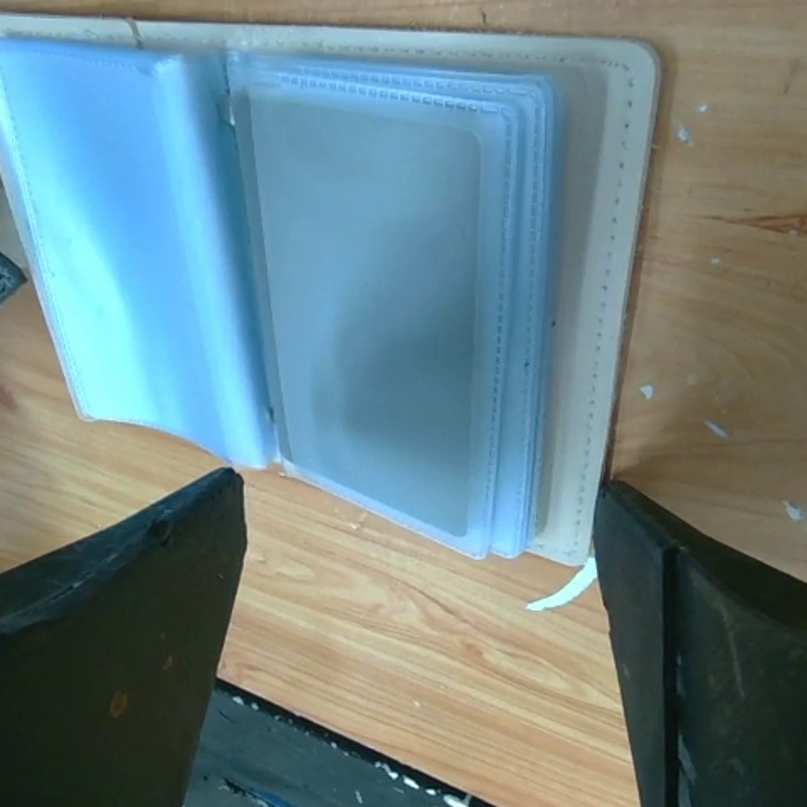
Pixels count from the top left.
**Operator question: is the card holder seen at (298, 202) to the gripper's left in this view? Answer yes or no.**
Yes

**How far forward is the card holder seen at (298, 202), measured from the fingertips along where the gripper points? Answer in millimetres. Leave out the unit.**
37

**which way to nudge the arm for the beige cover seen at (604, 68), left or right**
right

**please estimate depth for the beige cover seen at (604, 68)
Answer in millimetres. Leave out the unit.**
110

